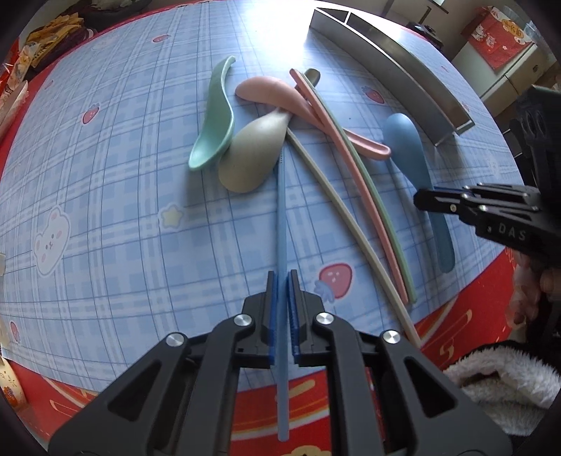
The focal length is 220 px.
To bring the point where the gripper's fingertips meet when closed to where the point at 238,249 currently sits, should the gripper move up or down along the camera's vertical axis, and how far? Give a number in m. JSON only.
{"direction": "up", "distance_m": 0.020}

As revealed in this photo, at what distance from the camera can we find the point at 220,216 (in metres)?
0.140

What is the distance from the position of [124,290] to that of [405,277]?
0.206m

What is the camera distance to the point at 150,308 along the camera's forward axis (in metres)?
0.117

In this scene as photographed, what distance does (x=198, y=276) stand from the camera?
0.421ft

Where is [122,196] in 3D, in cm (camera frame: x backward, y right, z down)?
(-13.2, -12.1, -2.2)

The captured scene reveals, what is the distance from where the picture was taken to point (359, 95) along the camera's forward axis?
198 millimetres

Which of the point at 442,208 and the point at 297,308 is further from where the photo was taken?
the point at 442,208

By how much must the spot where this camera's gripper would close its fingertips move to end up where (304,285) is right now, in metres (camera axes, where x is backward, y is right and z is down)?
(-0.007, 0.016, 0.004)

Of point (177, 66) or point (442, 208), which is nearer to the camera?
point (442, 208)

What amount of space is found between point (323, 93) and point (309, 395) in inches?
10.45

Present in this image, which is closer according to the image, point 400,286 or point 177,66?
point 400,286

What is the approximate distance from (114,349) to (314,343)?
14.4 centimetres

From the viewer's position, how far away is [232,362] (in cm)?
6.1

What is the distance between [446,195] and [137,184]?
242mm

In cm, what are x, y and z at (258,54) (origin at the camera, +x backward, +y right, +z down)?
(-19.4, -2.6, -20.2)

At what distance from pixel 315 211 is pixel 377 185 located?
0.212 ft

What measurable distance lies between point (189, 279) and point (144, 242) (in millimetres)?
41

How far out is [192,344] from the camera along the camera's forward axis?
70 mm

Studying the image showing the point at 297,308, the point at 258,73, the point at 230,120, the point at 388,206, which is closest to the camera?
the point at 297,308

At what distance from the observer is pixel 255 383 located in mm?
114

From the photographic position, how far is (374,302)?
141 millimetres

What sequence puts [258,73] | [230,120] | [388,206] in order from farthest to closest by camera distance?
[258,73] → [388,206] → [230,120]

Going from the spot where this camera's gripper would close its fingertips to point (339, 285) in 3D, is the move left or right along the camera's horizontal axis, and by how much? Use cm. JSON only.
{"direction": "right", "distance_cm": 4.1}

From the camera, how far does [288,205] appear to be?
0.150 m

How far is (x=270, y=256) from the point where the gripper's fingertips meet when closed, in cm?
1.8

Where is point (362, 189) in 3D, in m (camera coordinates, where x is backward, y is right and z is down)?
(-0.154, 0.062, -0.027)
